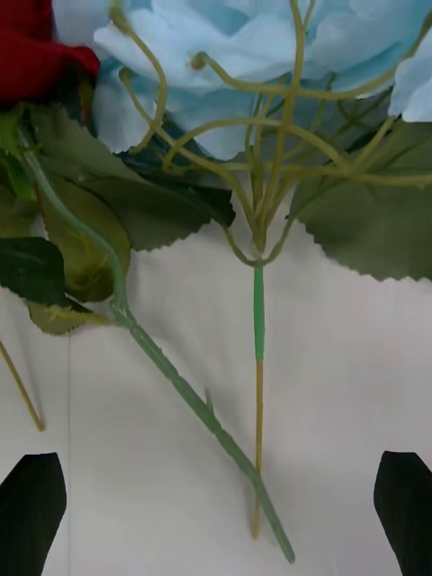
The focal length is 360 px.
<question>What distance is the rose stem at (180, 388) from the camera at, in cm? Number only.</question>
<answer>18.7</answer>
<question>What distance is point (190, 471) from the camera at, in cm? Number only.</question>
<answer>20.1</answer>
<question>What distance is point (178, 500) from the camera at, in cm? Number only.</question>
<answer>20.8</answer>
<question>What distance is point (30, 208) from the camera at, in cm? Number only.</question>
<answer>17.4</answer>
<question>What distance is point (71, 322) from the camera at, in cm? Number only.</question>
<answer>18.4</answer>
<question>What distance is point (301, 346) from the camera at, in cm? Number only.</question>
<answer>16.9</answer>
